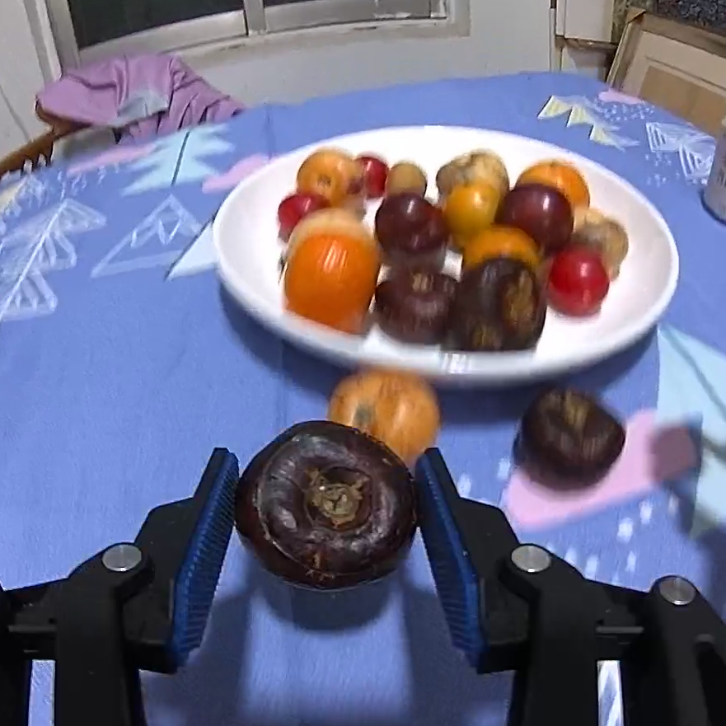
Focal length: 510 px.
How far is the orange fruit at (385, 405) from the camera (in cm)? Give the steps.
Actual size ~ 3.9 cm
Endpoints: (343, 380), (436, 435)
Size in pixels = sqrt((436 - 343)**2 + (435 - 380)**2) = 108 px
Distance from the camera = focal length * actual size / size in pixels = 510 * 3.9 / 108 = 18.4 cm
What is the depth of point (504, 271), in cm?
19.0
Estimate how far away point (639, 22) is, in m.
1.070
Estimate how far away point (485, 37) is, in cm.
122.2
